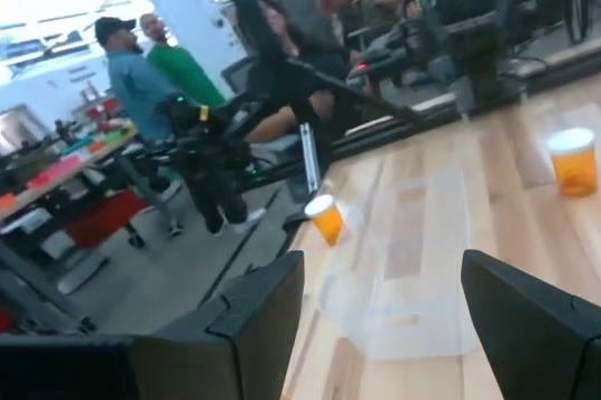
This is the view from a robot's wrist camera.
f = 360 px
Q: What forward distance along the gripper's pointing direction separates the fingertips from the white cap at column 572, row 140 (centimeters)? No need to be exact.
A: About 29 cm.
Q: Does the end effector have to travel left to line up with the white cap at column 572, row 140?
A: Nope.
